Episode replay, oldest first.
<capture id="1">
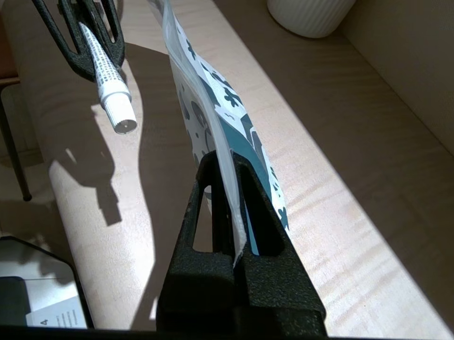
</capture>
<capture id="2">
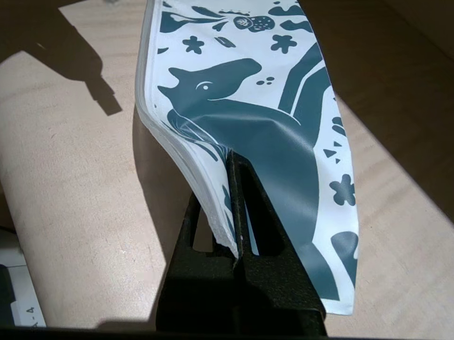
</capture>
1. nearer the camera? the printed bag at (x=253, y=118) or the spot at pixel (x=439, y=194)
the printed bag at (x=253, y=118)
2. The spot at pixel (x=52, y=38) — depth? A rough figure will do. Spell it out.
eighteen centimetres
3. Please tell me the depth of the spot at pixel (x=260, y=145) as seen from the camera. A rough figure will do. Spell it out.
thirteen centimetres
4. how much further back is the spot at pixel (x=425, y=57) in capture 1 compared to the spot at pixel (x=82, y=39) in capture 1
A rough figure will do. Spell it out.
twenty-one centimetres
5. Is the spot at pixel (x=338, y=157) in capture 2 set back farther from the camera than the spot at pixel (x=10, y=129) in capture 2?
nope
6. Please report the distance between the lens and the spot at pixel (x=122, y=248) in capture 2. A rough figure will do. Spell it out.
thirteen centimetres
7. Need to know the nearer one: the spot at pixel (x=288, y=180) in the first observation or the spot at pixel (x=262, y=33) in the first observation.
the spot at pixel (x=288, y=180) in the first observation
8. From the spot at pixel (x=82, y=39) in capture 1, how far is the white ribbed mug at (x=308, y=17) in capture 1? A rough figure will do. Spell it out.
twenty-nine centimetres
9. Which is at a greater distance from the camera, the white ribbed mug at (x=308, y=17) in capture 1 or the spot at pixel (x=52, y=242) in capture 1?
the spot at pixel (x=52, y=242) in capture 1
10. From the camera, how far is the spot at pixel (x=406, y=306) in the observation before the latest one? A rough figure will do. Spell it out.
twenty-three centimetres
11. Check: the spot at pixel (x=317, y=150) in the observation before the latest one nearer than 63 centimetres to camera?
yep
